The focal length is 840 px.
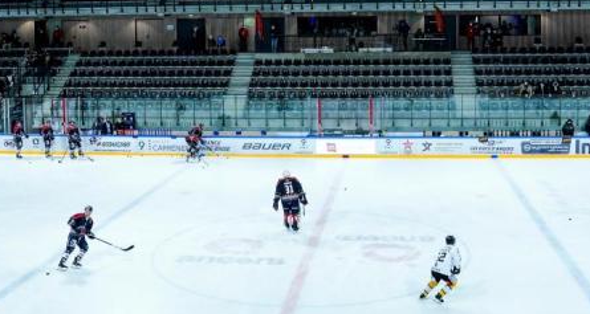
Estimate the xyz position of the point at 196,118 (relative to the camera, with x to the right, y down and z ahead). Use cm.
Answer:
(-340, -134, 2934)

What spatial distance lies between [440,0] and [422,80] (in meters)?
5.83

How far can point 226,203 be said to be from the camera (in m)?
19.2

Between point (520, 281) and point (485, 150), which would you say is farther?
point (485, 150)

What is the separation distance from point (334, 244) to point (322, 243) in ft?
0.80

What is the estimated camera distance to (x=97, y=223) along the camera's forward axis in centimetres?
1720

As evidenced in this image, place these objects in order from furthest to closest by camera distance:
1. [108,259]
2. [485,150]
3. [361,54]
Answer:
1. [361,54]
2. [485,150]
3. [108,259]

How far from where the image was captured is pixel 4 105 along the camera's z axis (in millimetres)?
30585

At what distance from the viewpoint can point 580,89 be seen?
30.5 m

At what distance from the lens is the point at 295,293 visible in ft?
39.5

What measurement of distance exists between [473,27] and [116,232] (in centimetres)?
2614

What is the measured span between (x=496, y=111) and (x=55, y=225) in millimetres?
15687

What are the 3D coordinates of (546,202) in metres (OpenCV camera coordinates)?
(5.69, 1.02, 18.88)

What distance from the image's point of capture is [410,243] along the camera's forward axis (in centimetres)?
1501

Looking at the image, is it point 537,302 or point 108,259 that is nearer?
point 537,302

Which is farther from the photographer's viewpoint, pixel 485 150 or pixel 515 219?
pixel 485 150

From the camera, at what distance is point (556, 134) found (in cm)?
2735

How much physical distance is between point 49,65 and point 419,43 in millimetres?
16659

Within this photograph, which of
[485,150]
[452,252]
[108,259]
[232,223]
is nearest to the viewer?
[452,252]

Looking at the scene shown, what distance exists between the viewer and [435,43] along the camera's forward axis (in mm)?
38959

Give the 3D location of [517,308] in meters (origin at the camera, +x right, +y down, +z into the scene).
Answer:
(2.97, 2.01, 11.17)

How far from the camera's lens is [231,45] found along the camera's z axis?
41.8 meters

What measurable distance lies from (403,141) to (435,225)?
11107 mm
